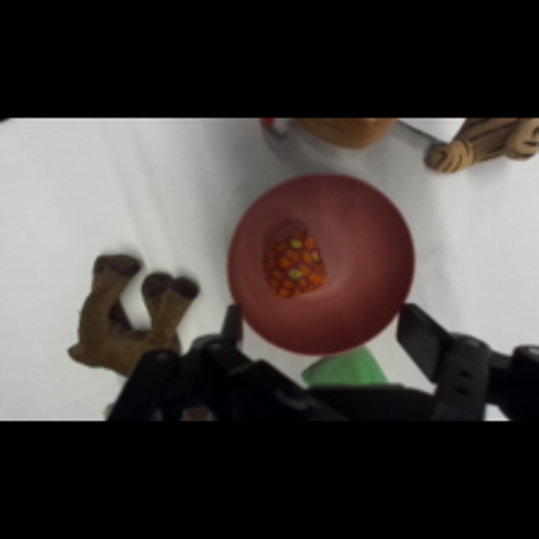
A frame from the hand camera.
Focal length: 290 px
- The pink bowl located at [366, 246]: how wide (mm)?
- ~175 mm
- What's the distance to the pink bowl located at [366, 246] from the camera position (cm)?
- ~31.4 cm
